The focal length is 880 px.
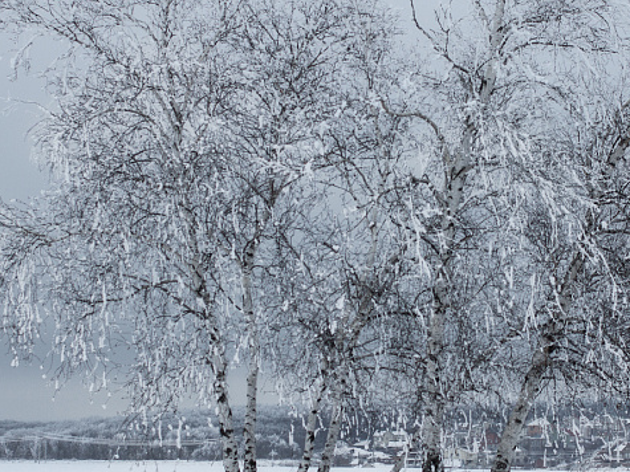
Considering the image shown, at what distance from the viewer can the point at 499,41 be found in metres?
10.6

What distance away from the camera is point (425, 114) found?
1118cm

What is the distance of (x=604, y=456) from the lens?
10.6 meters

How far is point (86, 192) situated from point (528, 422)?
20.2ft

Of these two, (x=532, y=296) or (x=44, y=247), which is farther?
(x=44, y=247)

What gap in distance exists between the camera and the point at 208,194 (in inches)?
430

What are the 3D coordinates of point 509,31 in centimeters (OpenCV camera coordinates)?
(235, -247, 1053)

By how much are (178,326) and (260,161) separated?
8.65 ft

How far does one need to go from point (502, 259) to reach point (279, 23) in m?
4.39

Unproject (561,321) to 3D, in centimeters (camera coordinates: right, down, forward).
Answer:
(295, 102, 1032)

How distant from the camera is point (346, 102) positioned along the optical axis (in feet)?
34.5

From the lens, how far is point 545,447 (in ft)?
34.6

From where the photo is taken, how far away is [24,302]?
10530mm

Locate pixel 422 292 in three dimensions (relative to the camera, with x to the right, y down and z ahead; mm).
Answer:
(1277, 670, 10389)

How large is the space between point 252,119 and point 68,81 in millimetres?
2458

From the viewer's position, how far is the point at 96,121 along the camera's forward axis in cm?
1107

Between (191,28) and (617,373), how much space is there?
697 cm

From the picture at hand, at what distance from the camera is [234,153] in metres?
11.0

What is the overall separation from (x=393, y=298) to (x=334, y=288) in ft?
2.39

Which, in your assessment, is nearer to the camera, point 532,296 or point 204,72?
point 532,296
